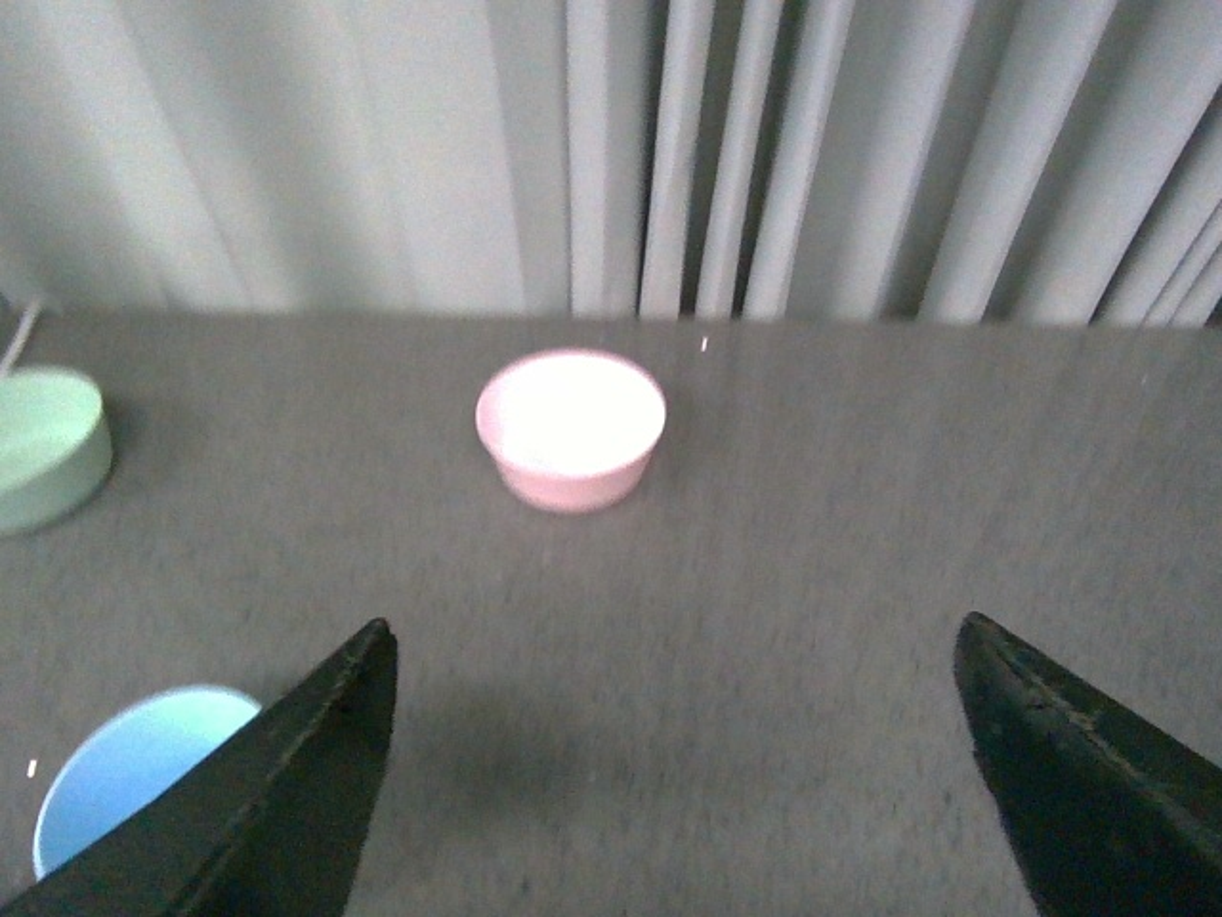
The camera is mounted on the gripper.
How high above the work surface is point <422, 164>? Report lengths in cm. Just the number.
12.9
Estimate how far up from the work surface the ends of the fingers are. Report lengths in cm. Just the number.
26.4
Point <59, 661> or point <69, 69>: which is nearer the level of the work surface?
point <59, 661>
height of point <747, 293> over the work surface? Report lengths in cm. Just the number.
2.2
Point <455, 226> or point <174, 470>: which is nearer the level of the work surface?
point <174, 470>
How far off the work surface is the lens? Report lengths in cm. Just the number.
35.0
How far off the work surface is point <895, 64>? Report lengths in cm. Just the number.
20.0
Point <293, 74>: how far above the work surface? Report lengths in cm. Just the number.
18.9
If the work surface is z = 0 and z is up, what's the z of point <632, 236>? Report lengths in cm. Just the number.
7.5
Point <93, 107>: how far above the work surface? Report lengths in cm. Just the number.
16.6
